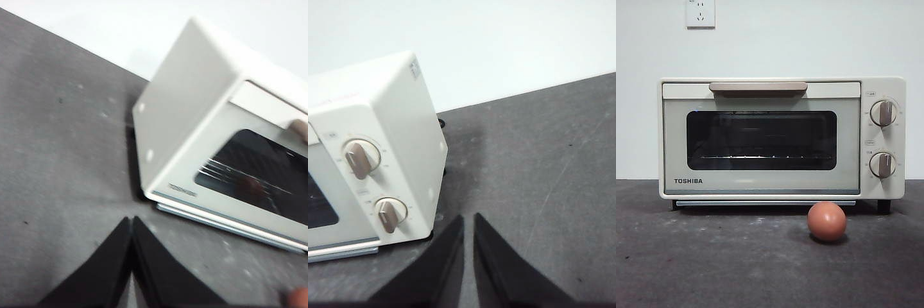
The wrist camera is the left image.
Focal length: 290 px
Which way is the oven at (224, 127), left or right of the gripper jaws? right
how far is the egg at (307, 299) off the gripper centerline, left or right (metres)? right: 0.215 metres
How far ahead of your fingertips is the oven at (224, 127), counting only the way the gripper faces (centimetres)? 18.1 centimetres
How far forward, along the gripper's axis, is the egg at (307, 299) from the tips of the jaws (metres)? 0.169 metres
